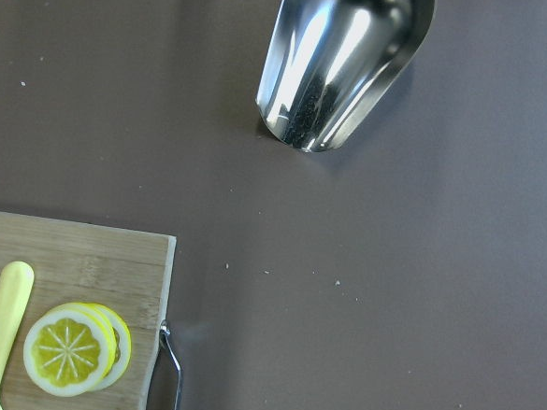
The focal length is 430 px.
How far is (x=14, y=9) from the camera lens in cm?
32.9

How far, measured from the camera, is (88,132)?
0.324m

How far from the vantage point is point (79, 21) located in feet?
1.073

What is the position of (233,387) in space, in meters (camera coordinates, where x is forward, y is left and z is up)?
(0.314, 0.029, -0.132)

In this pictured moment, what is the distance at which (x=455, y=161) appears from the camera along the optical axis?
0.315m

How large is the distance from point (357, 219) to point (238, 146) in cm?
10.3

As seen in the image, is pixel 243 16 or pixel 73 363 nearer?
pixel 73 363

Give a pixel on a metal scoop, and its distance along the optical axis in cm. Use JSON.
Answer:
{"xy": [349, 51], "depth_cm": 29.7}

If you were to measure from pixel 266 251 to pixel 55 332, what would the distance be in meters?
0.151

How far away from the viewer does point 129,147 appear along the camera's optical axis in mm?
323

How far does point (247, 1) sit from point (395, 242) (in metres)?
0.211

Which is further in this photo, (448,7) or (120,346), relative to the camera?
(448,7)

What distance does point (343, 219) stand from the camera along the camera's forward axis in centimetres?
31.6

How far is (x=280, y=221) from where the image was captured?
0.318 metres

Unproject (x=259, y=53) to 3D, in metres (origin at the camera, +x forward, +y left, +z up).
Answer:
(0.322, 0.010, 0.113)

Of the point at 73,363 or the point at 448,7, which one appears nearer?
the point at 73,363

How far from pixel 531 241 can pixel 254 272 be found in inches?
7.93

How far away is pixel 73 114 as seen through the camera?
325 millimetres
